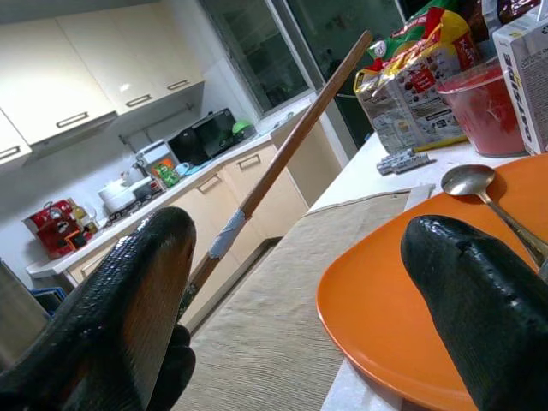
> How far off is the spot at pixel (492, 197) from whoever took this picture?
28.3 centimetres
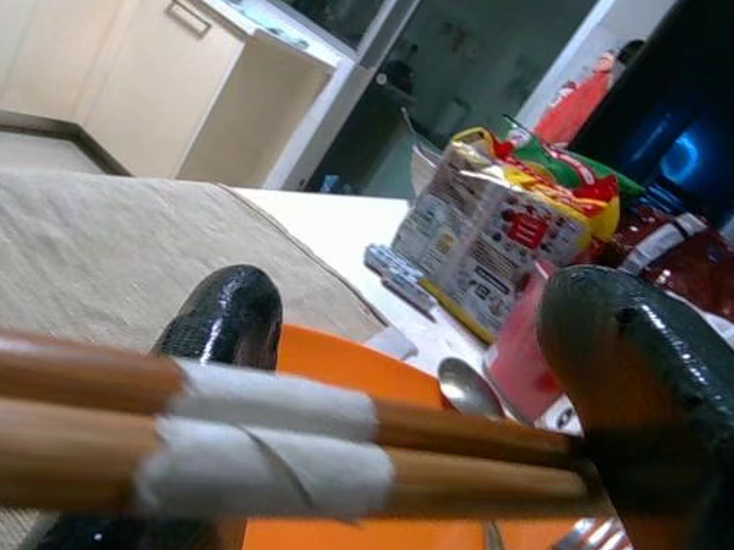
> How far off is the spot at pixel (444, 439) from whoever took this picture?
6.8 centimetres
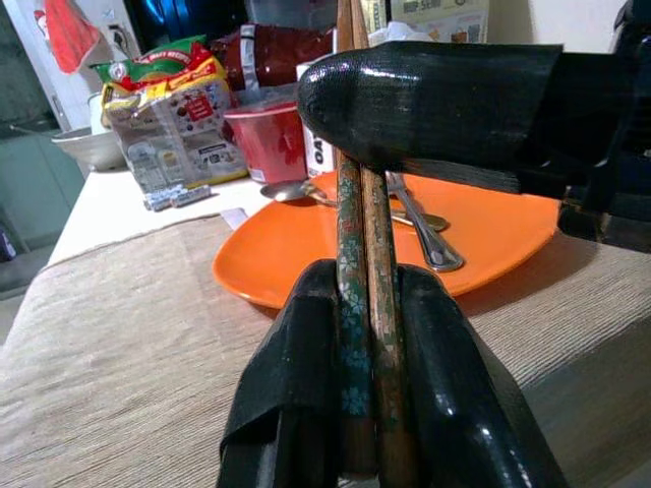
> How far off is the spot at pixel (148, 376) from whoever took this picture?
21.7 centimetres
